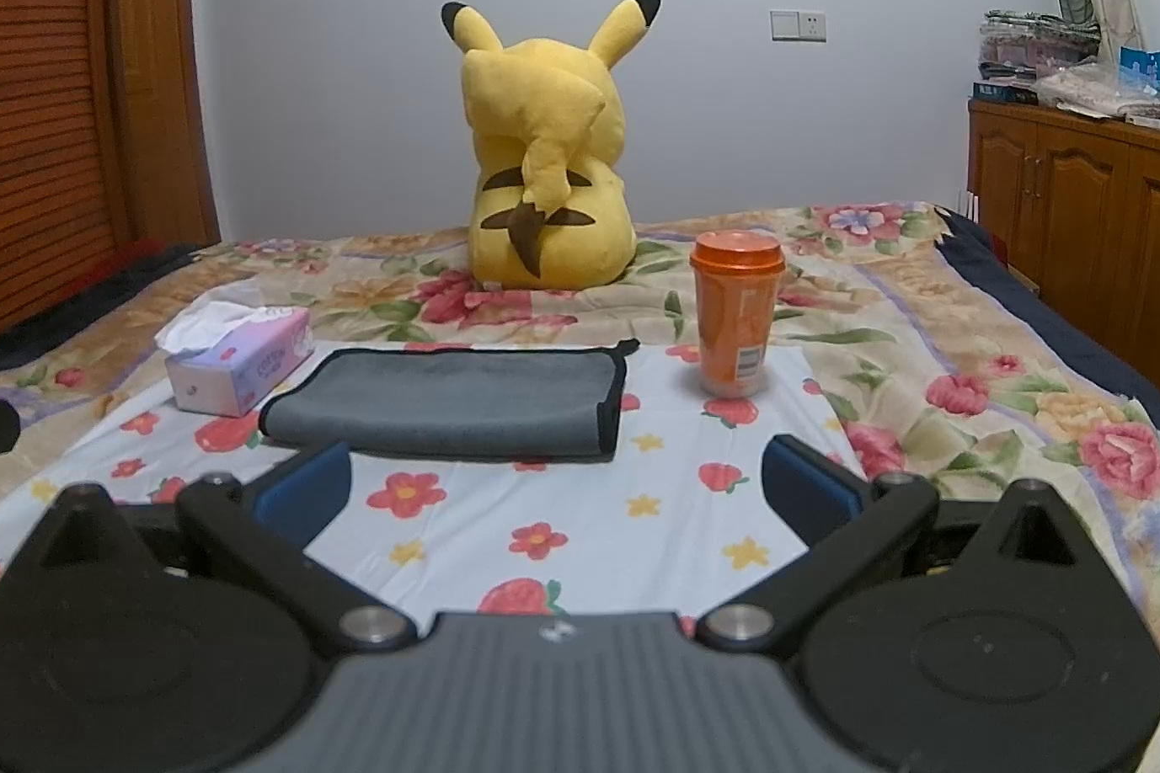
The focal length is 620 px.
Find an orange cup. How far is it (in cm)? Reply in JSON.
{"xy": [736, 264], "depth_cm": 48.8}
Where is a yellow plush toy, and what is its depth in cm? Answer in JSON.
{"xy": [540, 101], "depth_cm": 77.8}
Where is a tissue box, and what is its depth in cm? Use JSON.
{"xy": [227, 379], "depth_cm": 51.3}
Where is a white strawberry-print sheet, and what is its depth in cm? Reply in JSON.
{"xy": [671, 523], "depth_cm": 37.8}
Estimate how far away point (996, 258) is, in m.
0.859
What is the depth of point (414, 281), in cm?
96.7
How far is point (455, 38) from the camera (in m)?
0.954
